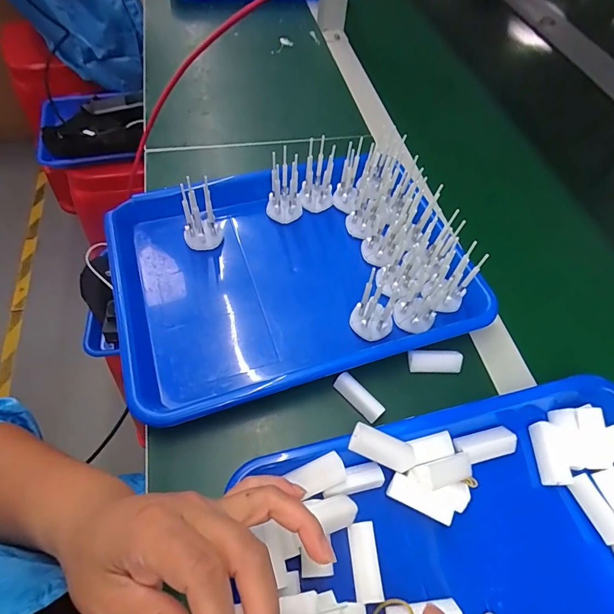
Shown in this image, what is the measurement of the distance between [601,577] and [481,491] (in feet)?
0.312

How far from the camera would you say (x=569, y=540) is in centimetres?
30.0

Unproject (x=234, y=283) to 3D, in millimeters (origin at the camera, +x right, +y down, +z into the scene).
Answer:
(-73, -24, 392)

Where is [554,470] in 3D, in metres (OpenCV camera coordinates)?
(0.190, 0.126, 0.301)

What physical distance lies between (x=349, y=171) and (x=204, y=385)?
263mm

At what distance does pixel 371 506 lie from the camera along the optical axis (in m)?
0.291

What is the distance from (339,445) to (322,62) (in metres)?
0.659

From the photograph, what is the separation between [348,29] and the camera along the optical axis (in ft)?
2.226

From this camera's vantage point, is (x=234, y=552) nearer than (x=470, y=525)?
Yes

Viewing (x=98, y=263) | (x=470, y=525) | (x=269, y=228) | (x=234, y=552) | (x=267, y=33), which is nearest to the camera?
(x=234, y=552)

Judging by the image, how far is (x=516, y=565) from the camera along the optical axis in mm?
281

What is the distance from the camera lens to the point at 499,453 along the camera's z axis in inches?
12.26

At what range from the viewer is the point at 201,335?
354 millimetres

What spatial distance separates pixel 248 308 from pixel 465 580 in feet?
0.885

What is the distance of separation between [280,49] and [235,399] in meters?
0.602

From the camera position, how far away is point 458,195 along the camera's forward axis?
0.776m

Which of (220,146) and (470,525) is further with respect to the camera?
(220,146)

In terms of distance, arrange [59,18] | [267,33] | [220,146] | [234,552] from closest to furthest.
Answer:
1. [234,552]
2. [220,146]
3. [267,33]
4. [59,18]

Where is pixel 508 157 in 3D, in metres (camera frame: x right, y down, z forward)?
(0.376, -0.280, 0.734)

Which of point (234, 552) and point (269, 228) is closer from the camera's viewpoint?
point (234, 552)

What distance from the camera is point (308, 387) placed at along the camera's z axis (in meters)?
0.339

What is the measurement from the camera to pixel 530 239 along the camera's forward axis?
86.0cm

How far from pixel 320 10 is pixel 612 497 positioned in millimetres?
785
